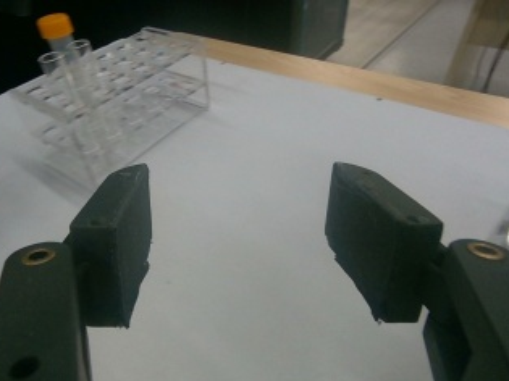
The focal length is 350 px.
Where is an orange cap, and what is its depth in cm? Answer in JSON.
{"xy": [54, 25], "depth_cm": 24.3}
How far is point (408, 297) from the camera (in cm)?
7.8
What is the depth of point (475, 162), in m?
0.277
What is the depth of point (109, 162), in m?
0.304
